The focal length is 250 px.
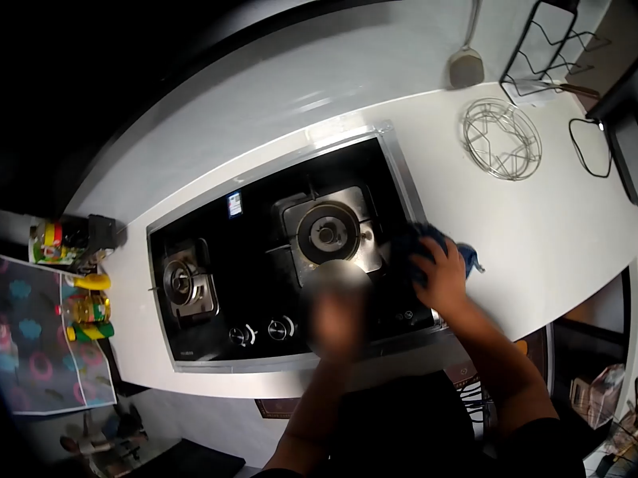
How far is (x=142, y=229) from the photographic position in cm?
68.8

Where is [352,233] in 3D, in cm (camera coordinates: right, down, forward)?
(6.2, -1.1, 45.2)

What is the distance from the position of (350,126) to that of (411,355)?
1.727ft

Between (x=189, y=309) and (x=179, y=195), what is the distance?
0.334 m

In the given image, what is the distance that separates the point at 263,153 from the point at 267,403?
1.439 metres

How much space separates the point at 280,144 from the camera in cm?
58.0

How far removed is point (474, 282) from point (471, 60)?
50.2 cm

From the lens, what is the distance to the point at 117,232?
0.683m

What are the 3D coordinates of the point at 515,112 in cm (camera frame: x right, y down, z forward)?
(44.0, -29.5, 36.8)

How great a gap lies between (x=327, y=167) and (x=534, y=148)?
498 millimetres

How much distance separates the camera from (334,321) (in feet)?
1.308

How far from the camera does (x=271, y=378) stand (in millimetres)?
522

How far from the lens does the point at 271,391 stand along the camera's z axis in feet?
1.769

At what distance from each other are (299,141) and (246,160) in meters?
0.149

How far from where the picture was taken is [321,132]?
21.43 inches

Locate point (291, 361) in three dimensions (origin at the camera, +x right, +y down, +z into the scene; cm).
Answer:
(-6.7, 27.4, 50.2)

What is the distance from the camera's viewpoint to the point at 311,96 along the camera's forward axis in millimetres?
437

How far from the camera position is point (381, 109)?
1.897 feet
